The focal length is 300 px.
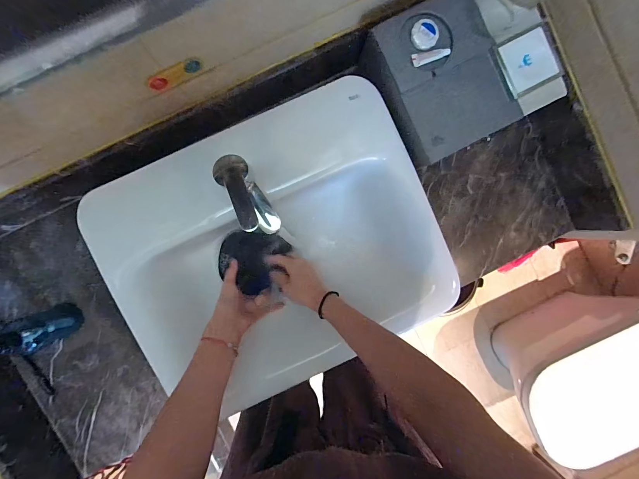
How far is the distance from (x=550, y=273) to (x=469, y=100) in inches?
46.97

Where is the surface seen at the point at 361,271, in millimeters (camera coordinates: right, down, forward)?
(85, 63, 602)

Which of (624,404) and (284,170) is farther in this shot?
(624,404)

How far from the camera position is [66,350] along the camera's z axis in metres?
0.595

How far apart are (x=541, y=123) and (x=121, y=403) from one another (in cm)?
101.0

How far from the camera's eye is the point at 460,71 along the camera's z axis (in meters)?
0.470

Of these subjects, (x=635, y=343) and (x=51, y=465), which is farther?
(x=635, y=343)

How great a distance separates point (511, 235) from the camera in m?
0.631

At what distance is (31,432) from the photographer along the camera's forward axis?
1.837 feet

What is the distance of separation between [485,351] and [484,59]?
1231 millimetres

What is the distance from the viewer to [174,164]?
49.0 centimetres

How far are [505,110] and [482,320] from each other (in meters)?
1.082

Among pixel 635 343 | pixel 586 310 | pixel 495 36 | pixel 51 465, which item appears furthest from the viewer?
pixel 586 310

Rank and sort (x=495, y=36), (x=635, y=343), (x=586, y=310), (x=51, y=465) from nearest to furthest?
(x=495, y=36) → (x=51, y=465) → (x=635, y=343) → (x=586, y=310)

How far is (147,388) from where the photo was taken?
24.08 inches

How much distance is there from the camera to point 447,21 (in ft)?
1.511

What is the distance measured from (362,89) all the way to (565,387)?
142.5 centimetres

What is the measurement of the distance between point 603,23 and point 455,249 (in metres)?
0.411

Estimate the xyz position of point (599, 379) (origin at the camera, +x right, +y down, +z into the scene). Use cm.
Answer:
(101.5, 50.9, 109.1)

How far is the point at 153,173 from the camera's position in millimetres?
489

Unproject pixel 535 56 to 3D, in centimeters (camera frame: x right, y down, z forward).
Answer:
(33.5, -28.4, 46.6)

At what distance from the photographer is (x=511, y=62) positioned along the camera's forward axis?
0.469m

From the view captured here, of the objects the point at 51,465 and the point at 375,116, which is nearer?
the point at 375,116
